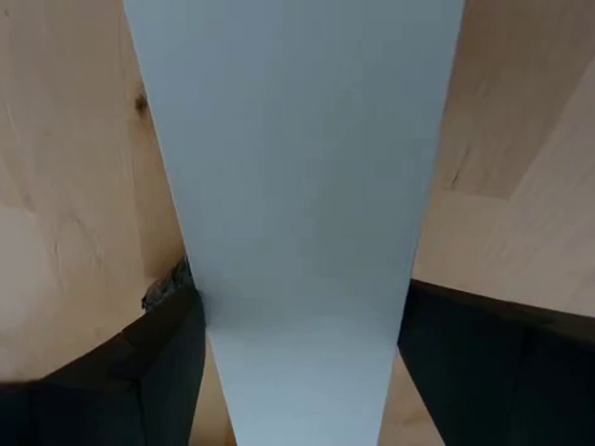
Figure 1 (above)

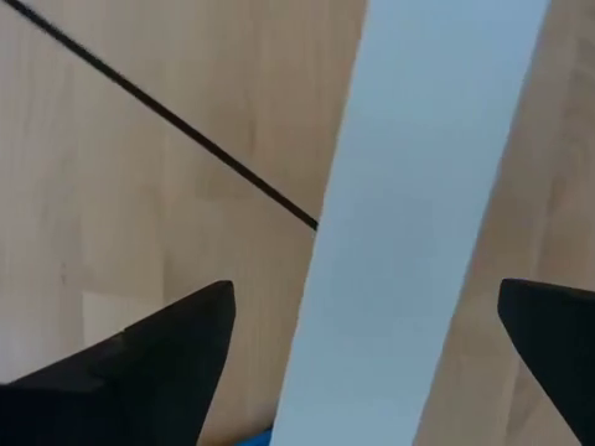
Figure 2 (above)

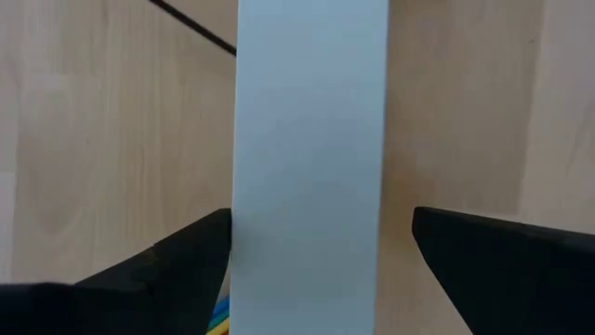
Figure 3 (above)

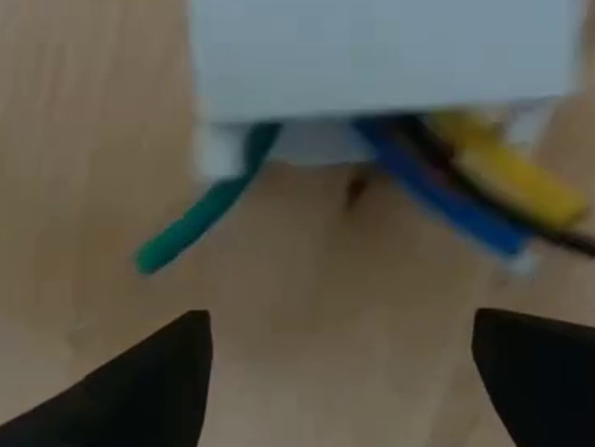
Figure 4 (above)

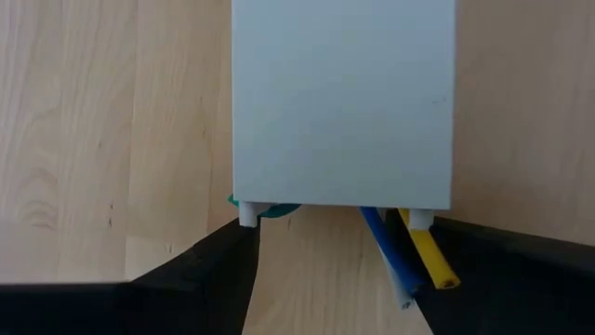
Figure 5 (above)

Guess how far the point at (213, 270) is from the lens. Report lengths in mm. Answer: 60 mm
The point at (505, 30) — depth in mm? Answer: 106 mm
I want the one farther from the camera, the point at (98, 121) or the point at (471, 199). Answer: The point at (98, 121)
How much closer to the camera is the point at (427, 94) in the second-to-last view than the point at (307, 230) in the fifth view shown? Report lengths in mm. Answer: 45 mm
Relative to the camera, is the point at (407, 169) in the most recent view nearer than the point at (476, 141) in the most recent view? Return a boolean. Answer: True
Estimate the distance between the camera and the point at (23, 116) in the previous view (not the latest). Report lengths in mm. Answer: 113 mm
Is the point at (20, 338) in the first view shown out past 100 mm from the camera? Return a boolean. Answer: True
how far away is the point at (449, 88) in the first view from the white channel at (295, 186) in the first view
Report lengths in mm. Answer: 66 mm
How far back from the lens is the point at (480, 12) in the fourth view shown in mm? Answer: 81 mm
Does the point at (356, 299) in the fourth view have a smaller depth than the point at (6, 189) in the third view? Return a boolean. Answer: True
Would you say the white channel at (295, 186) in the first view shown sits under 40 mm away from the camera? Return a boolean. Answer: False
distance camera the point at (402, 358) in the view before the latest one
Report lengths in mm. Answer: 128 mm
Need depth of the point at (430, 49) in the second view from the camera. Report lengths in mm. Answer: 103 mm
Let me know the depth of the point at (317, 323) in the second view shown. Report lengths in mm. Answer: 118 mm
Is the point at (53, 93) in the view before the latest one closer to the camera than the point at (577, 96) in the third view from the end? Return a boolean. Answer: True
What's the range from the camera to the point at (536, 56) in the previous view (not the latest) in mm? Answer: 81 mm
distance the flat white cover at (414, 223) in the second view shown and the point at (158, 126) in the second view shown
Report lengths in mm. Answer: 127 mm
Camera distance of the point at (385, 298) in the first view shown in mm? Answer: 89 mm
